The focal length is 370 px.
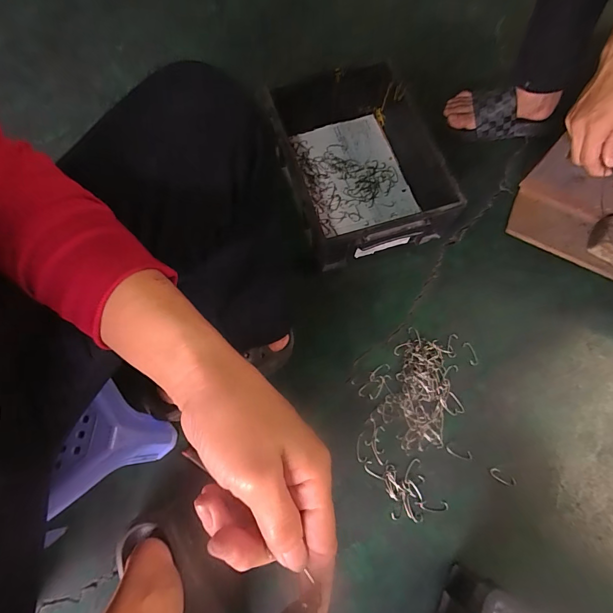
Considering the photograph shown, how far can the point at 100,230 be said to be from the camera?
22.5cm

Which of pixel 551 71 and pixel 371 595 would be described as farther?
pixel 551 71

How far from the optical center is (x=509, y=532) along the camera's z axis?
1.838ft

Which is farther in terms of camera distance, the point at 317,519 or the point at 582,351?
the point at 582,351

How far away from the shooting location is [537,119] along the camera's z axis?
2.553ft

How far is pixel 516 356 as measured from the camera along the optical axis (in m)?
0.64

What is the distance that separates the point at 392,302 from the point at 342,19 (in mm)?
939

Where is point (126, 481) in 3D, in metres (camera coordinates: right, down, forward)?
(-0.266, 0.259, 0.552)

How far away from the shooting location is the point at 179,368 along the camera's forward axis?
19.1 centimetres

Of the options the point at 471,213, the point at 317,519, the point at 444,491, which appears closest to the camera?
the point at 317,519

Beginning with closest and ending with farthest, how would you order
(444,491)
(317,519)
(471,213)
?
(317,519) → (444,491) → (471,213)

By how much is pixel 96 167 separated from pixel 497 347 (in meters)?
0.63

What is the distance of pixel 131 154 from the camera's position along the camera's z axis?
27.3cm

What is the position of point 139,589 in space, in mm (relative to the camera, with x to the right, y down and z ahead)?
(-190, 321, 424)

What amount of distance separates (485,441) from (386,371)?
0.19m

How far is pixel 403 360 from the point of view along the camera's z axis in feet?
2.06

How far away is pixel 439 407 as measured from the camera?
60.7 cm

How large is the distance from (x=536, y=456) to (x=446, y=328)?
241mm

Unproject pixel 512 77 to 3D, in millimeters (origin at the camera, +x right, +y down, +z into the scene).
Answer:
(412, -459, 747)

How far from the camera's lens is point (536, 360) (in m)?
0.64

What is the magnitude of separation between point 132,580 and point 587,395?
2.382 feet

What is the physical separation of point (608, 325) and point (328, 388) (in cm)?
52.4
